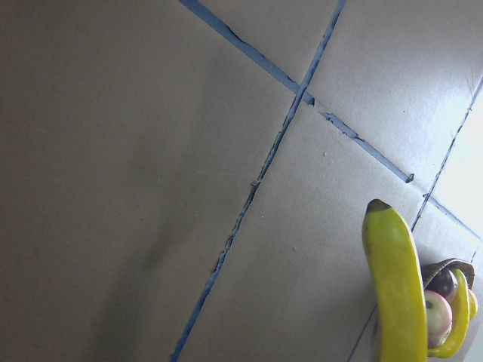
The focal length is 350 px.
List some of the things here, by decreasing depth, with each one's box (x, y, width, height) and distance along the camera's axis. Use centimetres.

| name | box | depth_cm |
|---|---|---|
| dark purple plum | [426, 268, 32, 34] | 66.2 |
| brown basket | [421, 258, 54, 31] | 65.6 |
| red apple | [424, 290, 28, 58] | 61.8 |

